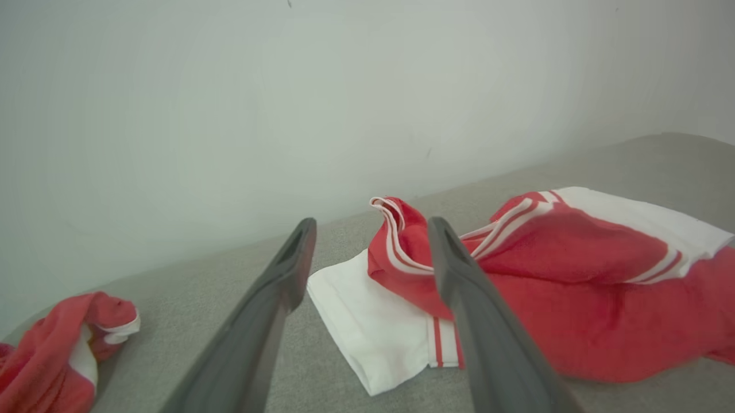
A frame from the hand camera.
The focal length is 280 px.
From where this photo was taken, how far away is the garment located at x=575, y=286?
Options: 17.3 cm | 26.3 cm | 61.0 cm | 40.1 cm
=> 17.3 cm
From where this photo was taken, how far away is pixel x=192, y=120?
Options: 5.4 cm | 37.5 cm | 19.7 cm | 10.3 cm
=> 37.5 cm
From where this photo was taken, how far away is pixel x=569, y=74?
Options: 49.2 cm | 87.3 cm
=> 49.2 cm
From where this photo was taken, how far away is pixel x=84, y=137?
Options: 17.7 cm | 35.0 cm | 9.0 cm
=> 35.0 cm
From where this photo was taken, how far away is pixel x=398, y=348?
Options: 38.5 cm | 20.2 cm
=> 20.2 cm
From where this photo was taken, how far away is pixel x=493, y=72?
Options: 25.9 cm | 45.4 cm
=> 45.4 cm
